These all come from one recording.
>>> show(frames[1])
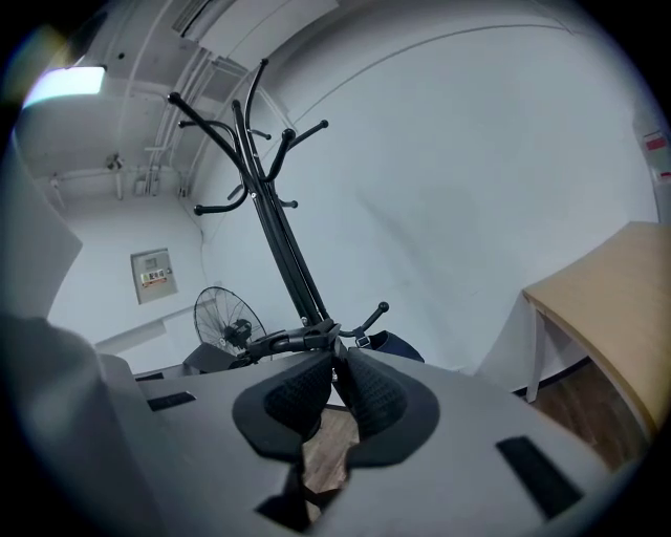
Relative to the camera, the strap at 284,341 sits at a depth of 10.9 centimetres.
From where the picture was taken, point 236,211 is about 131.8 centimetres away.
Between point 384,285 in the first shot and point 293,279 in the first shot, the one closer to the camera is point 293,279 in the first shot.
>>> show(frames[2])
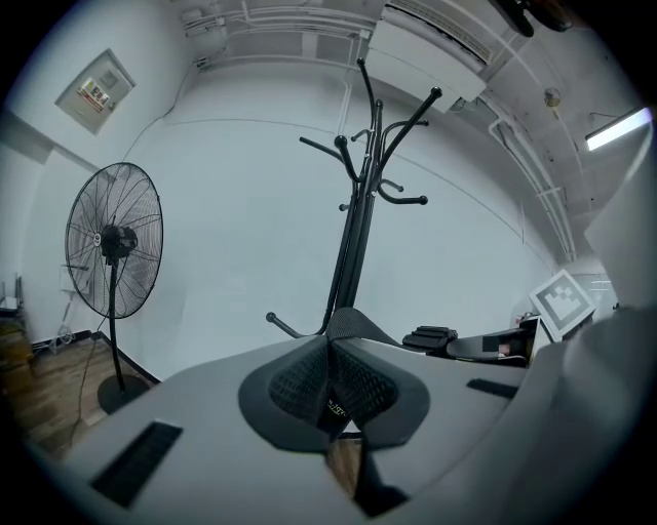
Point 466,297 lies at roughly 110.6 centimetres from the camera.
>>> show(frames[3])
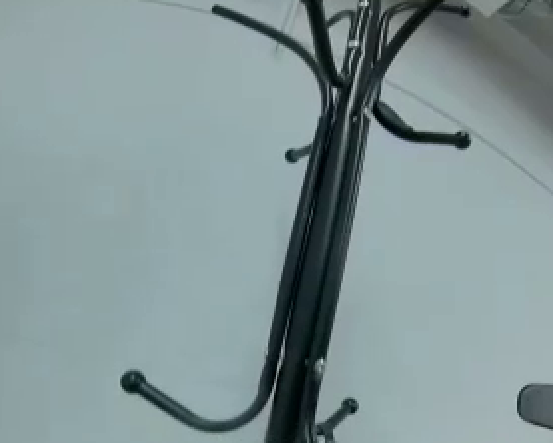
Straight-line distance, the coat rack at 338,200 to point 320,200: 1.6 centimetres.
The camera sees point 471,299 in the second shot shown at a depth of 112.1 centimetres.
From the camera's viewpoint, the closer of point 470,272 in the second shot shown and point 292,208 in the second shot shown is point 292,208 in the second shot shown.
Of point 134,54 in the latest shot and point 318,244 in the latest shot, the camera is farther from point 134,54 in the latest shot.
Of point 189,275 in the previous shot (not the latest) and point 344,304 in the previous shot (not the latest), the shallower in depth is point 344,304 in the previous shot (not the latest).
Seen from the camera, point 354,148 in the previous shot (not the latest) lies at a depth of 101.4 centimetres.
